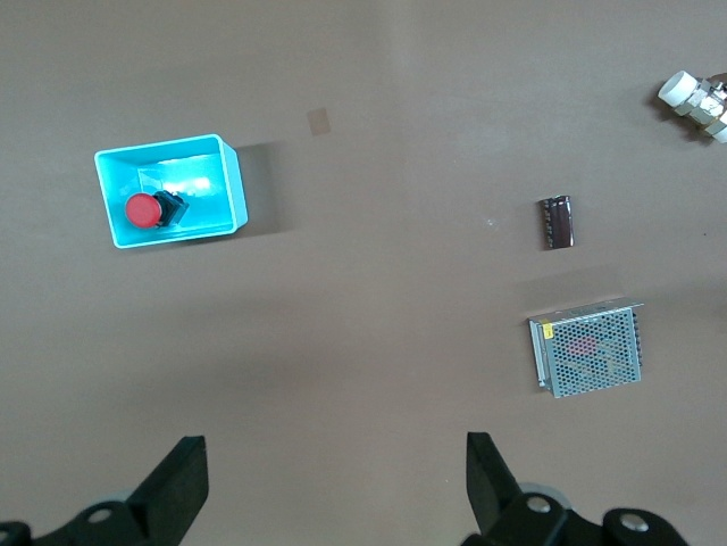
depth at the cyan bin: 20.0 inches
the spot at 508,488 distance from the spot at 66,44: 26.2 inches
the spot at 464,249–the red button at 142,211 distance: 14.9 inches
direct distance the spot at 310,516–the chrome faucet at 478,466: not visible
